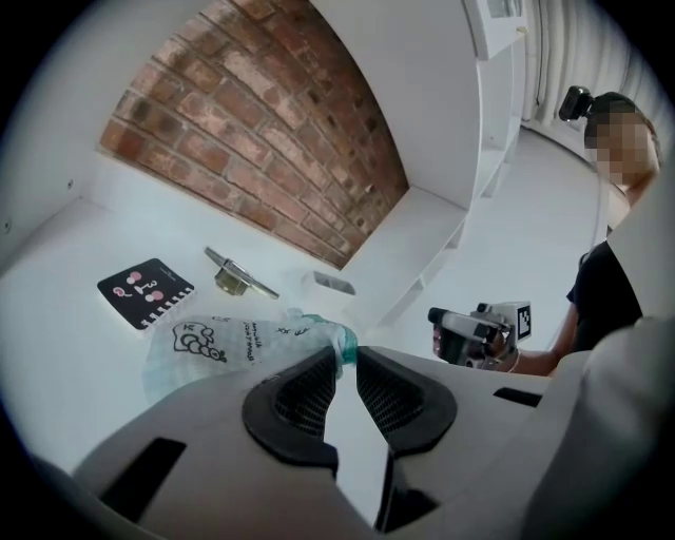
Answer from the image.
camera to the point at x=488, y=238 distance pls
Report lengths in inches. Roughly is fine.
It's about 24 inches away.
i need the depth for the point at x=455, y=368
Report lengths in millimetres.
Roughly 63 millimetres from the viewpoint.
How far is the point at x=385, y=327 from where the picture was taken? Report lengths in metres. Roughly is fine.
0.68 metres from the camera.
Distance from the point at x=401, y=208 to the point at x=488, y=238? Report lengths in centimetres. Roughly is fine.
Around 51 centimetres.
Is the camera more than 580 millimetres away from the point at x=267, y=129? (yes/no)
no
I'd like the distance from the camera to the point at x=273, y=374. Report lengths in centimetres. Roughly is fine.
Roughly 7 centimetres.
